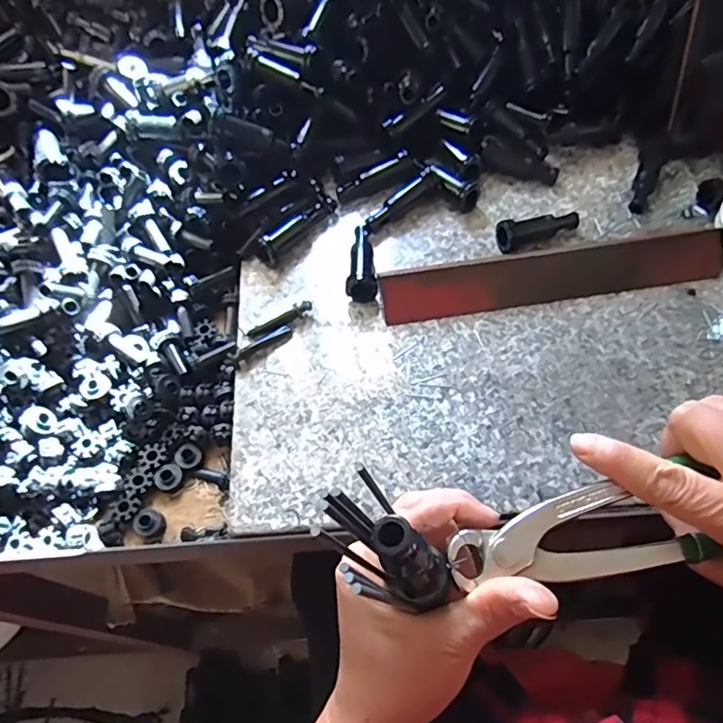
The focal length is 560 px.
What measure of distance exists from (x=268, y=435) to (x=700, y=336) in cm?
32.3

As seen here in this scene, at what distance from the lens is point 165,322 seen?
45.0cm

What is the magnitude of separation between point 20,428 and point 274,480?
0.176 metres

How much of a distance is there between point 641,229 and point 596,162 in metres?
0.085

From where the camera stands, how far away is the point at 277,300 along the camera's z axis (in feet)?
1.463

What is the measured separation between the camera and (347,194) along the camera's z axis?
49.7 cm

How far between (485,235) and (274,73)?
0.210 meters

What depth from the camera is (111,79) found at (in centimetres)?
48.7

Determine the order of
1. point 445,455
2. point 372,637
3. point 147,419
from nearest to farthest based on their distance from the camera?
1. point 372,637
2. point 445,455
3. point 147,419

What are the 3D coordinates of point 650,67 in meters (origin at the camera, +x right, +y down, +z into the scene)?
(0.237, -0.236, 0.478)

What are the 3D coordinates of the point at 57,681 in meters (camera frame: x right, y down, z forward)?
(-0.591, 0.626, 1.052)

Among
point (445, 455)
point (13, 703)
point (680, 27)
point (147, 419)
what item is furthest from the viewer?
point (13, 703)

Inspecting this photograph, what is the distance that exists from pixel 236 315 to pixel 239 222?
0.076 m

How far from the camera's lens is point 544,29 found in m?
0.517

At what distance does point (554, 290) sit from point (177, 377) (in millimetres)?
289

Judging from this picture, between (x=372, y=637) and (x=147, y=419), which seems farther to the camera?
(x=147, y=419)

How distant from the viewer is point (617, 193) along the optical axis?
48.6cm

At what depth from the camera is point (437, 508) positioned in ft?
0.768

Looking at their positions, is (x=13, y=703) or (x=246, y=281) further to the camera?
(x=13, y=703)

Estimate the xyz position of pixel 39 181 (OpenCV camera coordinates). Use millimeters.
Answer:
(-250, -136, 479)

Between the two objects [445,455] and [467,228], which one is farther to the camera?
[467,228]

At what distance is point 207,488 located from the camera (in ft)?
1.290

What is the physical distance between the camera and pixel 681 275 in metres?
0.430
